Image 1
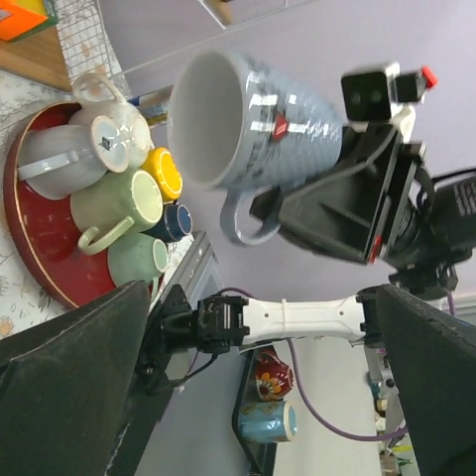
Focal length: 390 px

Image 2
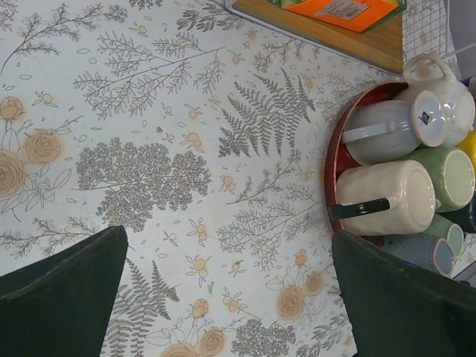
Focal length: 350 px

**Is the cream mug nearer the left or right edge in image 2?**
Right.

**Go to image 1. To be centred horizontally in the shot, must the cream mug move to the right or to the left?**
Right.

